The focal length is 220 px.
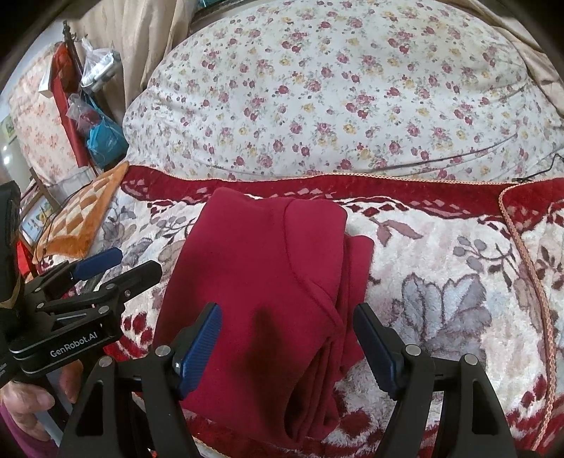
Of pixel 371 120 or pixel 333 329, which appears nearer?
pixel 333 329

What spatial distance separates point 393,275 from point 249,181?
435 millimetres

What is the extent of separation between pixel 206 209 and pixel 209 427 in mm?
250

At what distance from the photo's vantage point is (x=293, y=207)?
232 millimetres

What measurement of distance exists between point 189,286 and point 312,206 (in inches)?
5.97

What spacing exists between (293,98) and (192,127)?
0.320 meters

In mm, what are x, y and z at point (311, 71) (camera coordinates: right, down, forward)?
(63, -413, 375)

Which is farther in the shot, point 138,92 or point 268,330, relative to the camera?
point 138,92

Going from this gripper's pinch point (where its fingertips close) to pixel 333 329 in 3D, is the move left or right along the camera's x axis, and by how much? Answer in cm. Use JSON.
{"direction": "right", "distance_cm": 3.3}

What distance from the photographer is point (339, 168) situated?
44.2 centimetres

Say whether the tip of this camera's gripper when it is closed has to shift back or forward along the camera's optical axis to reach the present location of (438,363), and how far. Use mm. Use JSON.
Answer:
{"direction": "back", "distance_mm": 67}

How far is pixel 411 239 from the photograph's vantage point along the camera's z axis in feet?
0.863

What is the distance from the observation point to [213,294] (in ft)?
0.595

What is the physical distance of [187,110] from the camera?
0.531m

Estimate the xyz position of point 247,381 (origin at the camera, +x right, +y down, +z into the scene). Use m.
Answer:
(-0.025, 0.090, 0.127)

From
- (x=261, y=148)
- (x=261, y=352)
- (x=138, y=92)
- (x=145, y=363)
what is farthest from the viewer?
(x=138, y=92)

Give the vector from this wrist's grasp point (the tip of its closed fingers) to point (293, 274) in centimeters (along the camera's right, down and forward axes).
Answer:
(0.6, -1.6, 4.4)

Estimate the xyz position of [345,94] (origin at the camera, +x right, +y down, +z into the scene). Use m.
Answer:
(0.136, -0.346, 0.379)

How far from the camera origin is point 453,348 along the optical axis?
148 mm

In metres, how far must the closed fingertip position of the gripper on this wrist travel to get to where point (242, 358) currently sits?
0.051

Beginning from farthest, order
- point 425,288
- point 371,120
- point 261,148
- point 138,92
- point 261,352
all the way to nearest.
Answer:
point 138,92 > point 261,148 > point 371,120 > point 425,288 > point 261,352

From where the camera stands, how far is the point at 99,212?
1.432ft

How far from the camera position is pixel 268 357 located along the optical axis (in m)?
0.135

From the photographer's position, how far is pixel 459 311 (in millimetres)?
169

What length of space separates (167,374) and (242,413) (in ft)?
0.276

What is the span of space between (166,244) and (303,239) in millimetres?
285

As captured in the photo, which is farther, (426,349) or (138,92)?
(138,92)
